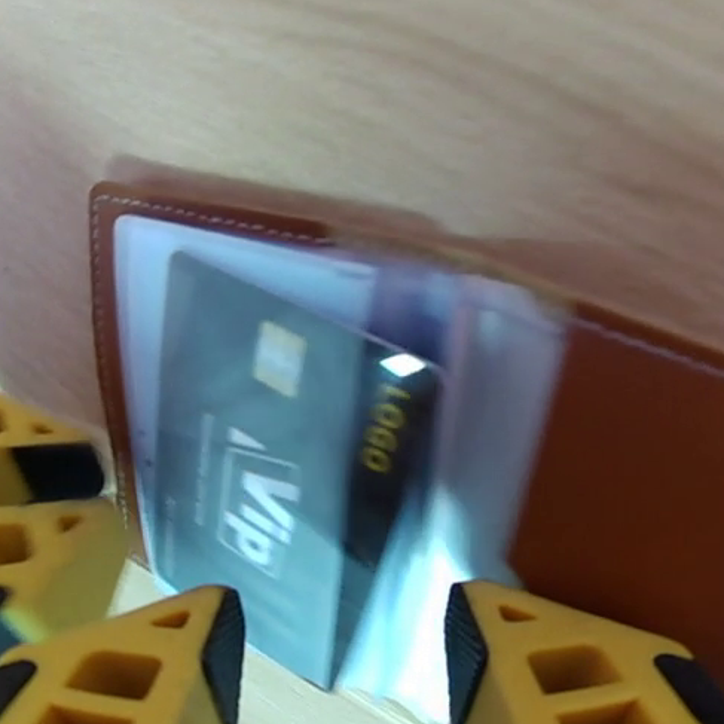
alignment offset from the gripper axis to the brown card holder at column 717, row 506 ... 4.7 centimeters right; 3.1 centimeters up.
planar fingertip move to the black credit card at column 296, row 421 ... 0.9 centimeters left; 2.3 centimeters up.
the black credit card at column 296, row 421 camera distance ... 9.8 centimeters.
